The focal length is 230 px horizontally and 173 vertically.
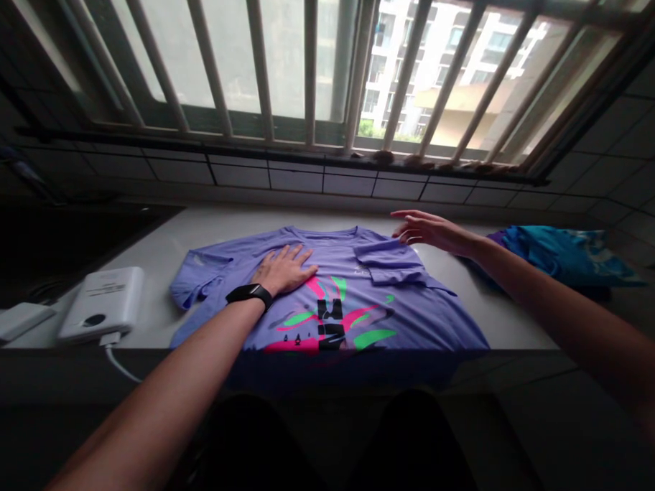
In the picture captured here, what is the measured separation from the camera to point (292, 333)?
0.336 m

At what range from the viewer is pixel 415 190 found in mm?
661

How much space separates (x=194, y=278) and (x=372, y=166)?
1.757 ft

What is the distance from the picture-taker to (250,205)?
2.284 ft

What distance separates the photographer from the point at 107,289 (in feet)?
1.195

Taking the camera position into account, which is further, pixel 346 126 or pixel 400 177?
pixel 400 177

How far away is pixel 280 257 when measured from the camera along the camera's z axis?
47.1 cm

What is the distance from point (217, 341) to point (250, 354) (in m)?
0.107

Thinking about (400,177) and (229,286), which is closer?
(229,286)

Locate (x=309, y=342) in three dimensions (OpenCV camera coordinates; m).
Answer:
(-0.025, 0.183, 0.323)

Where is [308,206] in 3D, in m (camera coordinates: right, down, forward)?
(-0.055, -0.159, 0.714)

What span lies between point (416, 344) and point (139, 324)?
40.3cm

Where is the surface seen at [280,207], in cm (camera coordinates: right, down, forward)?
(-14.1, -15.4, 70.8)

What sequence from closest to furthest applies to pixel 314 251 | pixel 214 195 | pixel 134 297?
1. pixel 134 297
2. pixel 314 251
3. pixel 214 195

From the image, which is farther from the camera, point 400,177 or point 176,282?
point 400,177

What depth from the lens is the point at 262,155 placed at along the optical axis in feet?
1.972

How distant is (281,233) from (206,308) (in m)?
0.267

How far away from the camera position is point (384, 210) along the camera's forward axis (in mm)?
728

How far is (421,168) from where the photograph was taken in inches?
23.79

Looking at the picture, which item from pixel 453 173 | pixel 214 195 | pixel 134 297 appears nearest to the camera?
pixel 134 297

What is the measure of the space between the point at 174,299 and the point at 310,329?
219mm

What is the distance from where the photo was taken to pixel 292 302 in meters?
0.386

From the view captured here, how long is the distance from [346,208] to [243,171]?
1.042ft
